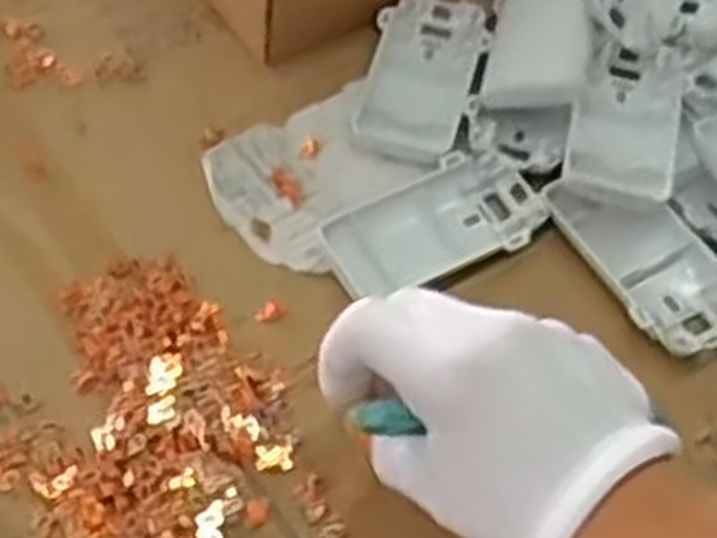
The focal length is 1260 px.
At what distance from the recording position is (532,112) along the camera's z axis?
0.578 meters

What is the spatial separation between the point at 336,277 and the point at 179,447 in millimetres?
103

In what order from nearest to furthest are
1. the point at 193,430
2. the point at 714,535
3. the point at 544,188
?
the point at 714,535, the point at 193,430, the point at 544,188

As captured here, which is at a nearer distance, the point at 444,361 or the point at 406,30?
the point at 444,361

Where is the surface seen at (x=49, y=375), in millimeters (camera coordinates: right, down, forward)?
(-121, 42, 484)

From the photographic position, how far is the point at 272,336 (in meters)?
0.511

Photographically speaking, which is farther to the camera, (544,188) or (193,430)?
(544,188)

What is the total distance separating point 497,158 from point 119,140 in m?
0.166

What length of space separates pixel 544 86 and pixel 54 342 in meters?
0.240

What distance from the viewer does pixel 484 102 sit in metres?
0.574

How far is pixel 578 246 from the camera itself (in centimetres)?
54.1

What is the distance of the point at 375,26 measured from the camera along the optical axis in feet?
1.971

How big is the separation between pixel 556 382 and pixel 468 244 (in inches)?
6.16

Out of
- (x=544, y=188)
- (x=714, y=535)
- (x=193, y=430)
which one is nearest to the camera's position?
(x=714, y=535)

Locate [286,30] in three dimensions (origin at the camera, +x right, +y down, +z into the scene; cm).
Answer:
(-3.3, -10.9, 58.2)

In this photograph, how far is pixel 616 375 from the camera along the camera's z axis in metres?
0.422

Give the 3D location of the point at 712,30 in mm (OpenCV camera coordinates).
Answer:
(158, -107, 598)

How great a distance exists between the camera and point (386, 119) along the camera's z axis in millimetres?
573

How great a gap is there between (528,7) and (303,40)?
0.103m

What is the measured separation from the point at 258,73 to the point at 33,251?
14.3 centimetres

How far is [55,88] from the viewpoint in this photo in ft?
1.857

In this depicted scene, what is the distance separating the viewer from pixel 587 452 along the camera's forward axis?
0.391 metres
